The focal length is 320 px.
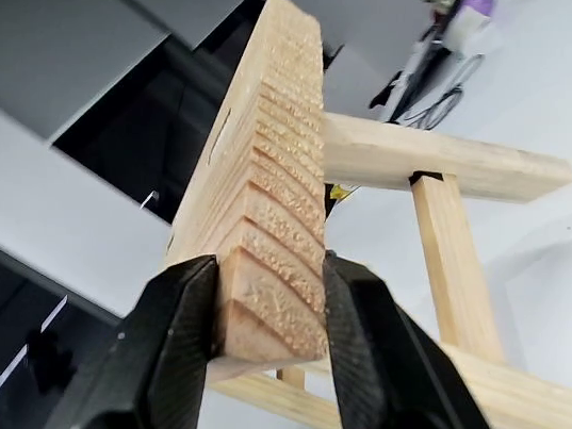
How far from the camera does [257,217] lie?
0.318ft

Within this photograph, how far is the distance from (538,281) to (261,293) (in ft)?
0.899

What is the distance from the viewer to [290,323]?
82 millimetres

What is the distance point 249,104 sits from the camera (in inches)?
5.57

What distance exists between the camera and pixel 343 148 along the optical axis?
0.152m

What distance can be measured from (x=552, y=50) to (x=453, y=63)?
344 millimetres

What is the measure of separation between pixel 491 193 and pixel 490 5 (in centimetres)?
79.7

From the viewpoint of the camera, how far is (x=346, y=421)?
6.5 centimetres

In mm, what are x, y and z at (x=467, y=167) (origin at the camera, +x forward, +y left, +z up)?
(174, -94, 24)

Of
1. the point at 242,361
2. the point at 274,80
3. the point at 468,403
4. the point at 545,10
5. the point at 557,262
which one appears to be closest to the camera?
the point at 468,403

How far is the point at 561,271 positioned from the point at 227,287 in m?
0.280

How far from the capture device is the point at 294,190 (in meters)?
0.110

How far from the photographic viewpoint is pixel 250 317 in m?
0.079

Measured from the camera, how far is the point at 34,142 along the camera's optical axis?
54.47 inches

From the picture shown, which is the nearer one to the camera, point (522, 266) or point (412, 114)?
point (522, 266)

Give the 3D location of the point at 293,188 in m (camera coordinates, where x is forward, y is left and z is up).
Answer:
(0.111, -0.002, 0.008)

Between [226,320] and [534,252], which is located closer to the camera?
[226,320]

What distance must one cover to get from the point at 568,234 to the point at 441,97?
0.499 metres

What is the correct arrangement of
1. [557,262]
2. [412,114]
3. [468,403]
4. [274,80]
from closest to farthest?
[468,403], [274,80], [557,262], [412,114]

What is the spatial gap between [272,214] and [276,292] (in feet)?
0.084

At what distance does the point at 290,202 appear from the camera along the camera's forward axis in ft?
0.349

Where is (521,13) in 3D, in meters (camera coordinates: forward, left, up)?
(0.627, -0.424, 0.360)

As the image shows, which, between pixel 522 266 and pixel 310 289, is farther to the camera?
pixel 522 266
